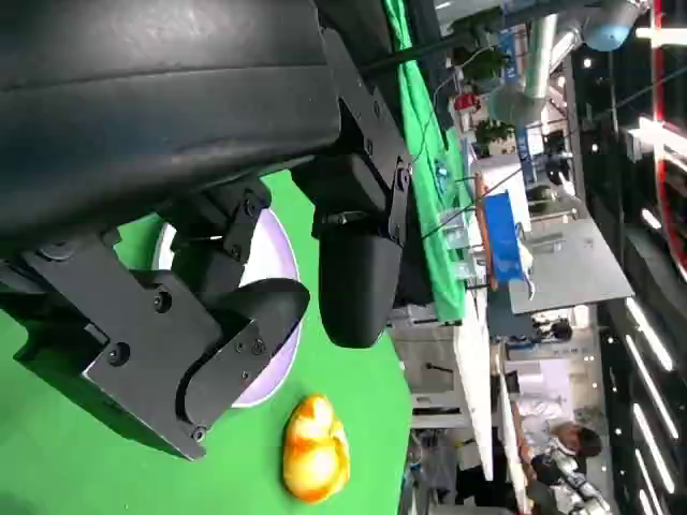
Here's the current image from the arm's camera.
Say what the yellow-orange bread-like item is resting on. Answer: the green tabletop
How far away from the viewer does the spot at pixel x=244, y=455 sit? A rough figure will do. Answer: 37 cm
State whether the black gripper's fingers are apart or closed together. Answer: The gripper's fingers are apart.
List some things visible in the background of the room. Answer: The background shows a person with dark hair, bright ceiling lights, a blue object and a silver pipe-like piece.
